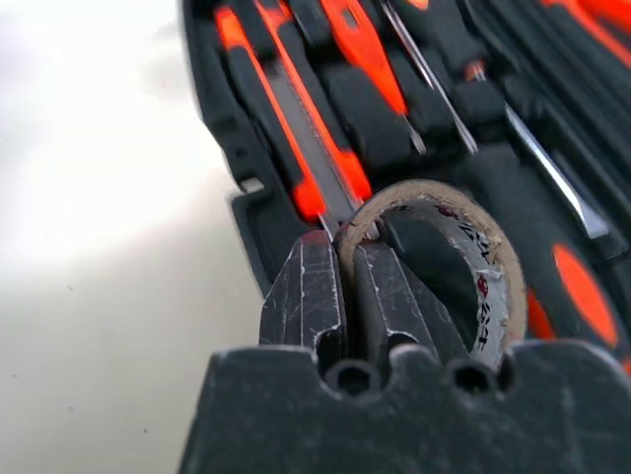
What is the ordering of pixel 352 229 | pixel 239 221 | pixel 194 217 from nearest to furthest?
1. pixel 352 229
2. pixel 239 221
3. pixel 194 217

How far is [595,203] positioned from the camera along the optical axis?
0.144m

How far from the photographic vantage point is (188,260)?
0.155 metres

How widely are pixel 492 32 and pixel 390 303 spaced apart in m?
0.162

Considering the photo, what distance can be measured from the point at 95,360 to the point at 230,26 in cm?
15.2

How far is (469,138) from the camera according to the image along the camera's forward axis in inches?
6.02

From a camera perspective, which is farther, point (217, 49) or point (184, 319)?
point (217, 49)

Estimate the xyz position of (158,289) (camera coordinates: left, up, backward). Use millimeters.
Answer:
(60, -21, -151)

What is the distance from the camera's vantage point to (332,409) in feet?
0.150

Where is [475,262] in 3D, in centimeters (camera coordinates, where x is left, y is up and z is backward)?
(-4.4, -0.7, -10.6)

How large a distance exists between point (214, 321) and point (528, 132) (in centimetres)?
14.4

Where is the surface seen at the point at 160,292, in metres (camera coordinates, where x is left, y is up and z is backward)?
(0.059, -0.022, -0.150)

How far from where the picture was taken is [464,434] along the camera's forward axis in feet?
0.139

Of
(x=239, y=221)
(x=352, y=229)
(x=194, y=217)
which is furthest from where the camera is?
(x=194, y=217)

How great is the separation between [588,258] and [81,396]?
0.184m

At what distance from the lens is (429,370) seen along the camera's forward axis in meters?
0.051

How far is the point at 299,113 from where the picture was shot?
0.158m

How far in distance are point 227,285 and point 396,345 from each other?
0.333 feet

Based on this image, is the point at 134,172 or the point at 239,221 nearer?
the point at 239,221

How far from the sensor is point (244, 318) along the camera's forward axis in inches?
5.73

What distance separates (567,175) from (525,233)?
1.44 inches

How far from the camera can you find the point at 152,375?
0.138m
